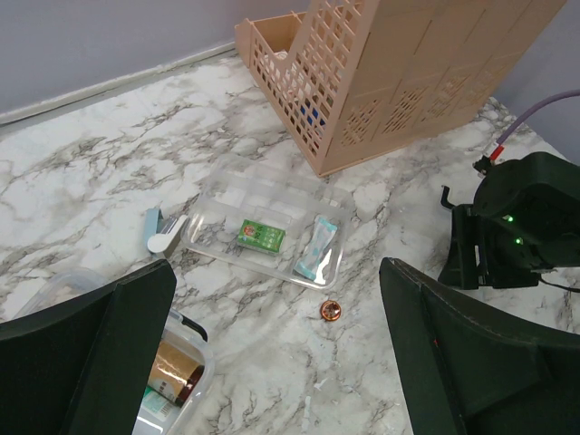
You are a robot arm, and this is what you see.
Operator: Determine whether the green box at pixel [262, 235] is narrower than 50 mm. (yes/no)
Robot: yes
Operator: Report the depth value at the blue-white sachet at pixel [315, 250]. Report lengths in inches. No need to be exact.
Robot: I'd say 19 in.
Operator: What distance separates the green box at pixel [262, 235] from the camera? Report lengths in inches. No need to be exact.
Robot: The green box at pixel [262, 235] sits about 18 in away.
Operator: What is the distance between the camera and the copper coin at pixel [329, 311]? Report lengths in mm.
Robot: About 449 mm.
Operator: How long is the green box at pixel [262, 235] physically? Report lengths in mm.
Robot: Probably 56 mm.
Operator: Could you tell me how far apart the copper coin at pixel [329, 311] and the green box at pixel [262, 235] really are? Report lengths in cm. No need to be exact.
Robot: Approximately 13 cm.
